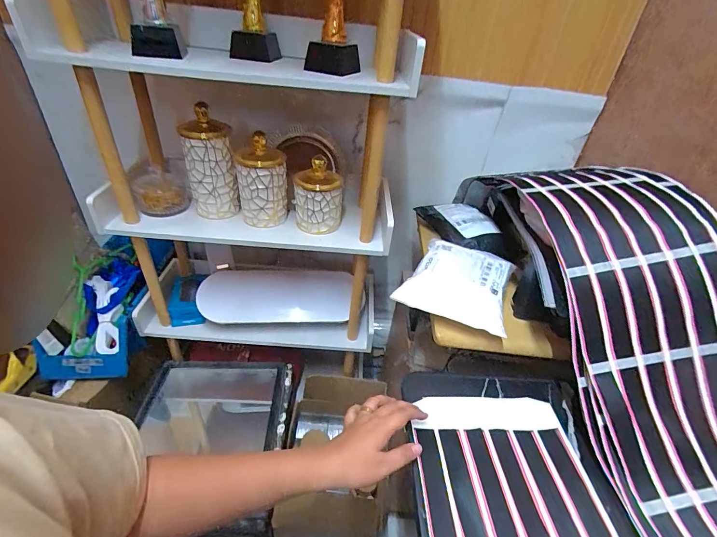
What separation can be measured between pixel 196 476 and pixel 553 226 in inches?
21.94

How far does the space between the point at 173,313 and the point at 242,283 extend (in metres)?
0.198

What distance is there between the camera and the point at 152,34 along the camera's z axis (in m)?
0.568

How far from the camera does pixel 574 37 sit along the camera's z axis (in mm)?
798

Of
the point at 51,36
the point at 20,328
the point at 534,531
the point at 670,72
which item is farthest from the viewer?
the point at 20,328

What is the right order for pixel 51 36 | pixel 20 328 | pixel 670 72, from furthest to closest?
pixel 20 328, pixel 670 72, pixel 51 36

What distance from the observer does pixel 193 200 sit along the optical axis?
0.746 metres

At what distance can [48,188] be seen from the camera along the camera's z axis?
2.744 feet

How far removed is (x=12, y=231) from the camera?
2.578ft

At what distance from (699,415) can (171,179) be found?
3.199 ft

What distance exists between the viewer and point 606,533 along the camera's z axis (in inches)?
15.82

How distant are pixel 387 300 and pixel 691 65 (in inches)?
34.58

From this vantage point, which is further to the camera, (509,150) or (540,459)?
(509,150)

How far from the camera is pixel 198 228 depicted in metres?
0.747

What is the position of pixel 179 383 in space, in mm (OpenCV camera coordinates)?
(-487, 313, 966)

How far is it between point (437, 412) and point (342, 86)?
19.90 inches

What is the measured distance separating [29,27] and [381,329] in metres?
1.024

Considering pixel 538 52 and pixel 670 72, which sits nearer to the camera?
pixel 670 72

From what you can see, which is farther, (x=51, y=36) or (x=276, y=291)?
(x=276, y=291)

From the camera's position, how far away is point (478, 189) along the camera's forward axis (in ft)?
2.712

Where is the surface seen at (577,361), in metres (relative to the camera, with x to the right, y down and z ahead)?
(0.291, 0.124, 0.472)

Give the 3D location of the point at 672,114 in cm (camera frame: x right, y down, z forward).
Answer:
(60.5, -29.7, 68.3)

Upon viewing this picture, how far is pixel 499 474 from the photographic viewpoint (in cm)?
46.7
